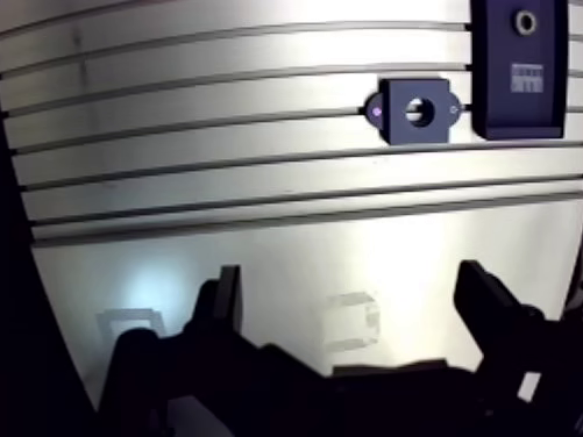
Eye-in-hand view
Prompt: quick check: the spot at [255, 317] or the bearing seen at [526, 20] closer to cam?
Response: the bearing seen at [526, 20]

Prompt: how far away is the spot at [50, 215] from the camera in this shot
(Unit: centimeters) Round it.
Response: 52cm

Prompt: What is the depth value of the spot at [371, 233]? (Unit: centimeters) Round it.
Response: 56cm

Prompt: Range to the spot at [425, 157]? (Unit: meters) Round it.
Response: 0.53m

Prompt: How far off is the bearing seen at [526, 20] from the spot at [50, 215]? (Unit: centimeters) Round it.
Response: 65cm

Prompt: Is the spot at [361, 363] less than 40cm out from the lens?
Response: no

